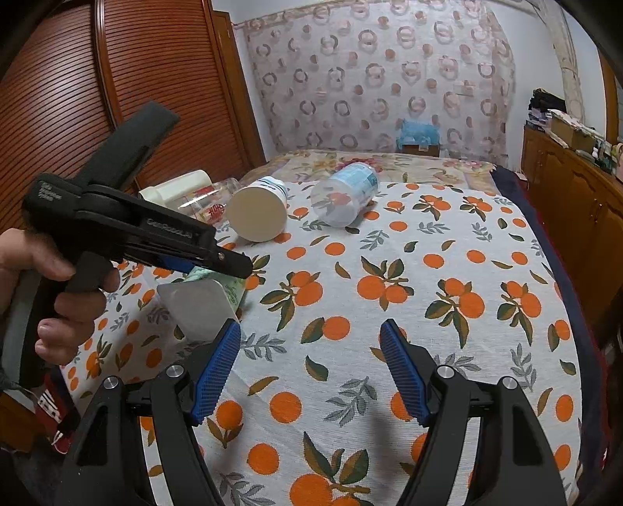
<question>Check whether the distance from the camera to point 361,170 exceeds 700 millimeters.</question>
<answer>No</answer>
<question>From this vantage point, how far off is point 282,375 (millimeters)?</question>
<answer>Approximately 153 millimeters</answer>
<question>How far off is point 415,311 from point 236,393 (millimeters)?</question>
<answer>Approximately 147 millimeters</answer>
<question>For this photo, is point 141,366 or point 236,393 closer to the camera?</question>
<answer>Point 236,393</answer>
